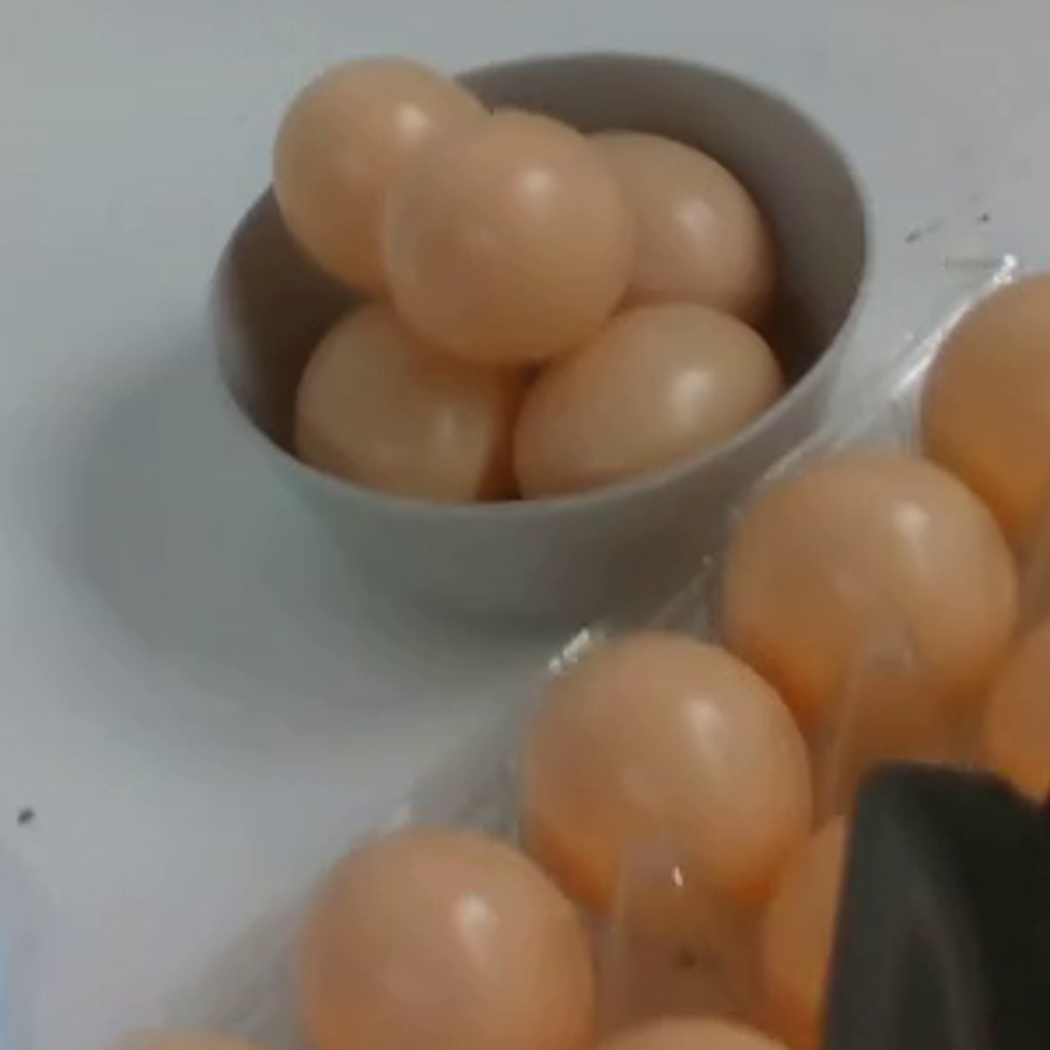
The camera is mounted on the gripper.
Can you tell how far the egg seen at (x=505, y=222) is from the camera, in centimeters?
Answer:
36.9
How wide is the egg seen at (x=505, y=222), so I know how far to open the claw, in centimeters?
Answer:
4.4
